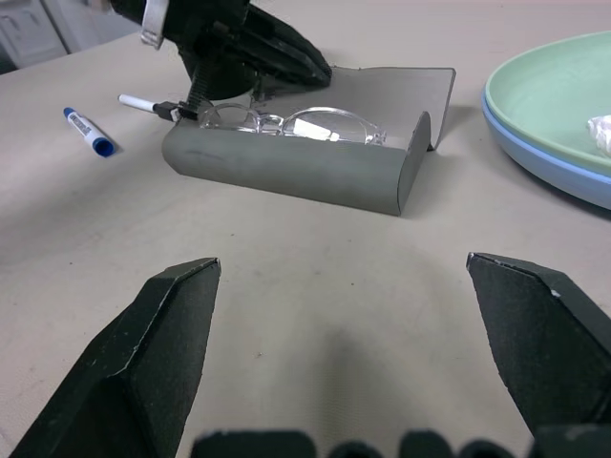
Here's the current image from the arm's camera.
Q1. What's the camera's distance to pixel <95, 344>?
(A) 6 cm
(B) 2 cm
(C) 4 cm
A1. (A)

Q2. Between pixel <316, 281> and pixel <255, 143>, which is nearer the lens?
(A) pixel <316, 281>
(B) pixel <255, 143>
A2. (A)

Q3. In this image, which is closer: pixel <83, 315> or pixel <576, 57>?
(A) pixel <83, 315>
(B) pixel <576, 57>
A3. (A)

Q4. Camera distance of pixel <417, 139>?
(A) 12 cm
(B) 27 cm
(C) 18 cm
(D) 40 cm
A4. (C)

